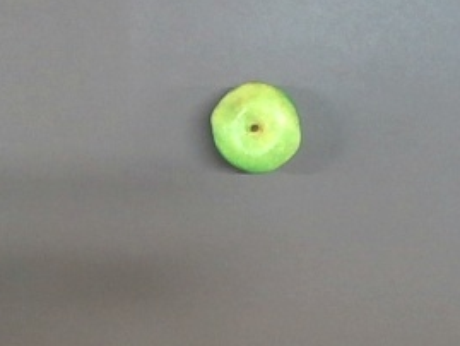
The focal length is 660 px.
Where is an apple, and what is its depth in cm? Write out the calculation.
Pixel: (257, 122)
Edges: (225, 96), (288, 159)
Apparent size = √((288 - 225)² + (159 - 96)²) = 89 px
Real size ≈ 7.4 cm
Distance from the camera = focal length × real size / apparent size = 660 × 7.4 / 89 = 54.9 cm
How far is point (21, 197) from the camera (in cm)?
64.2
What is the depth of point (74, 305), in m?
0.655
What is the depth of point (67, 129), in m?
0.628
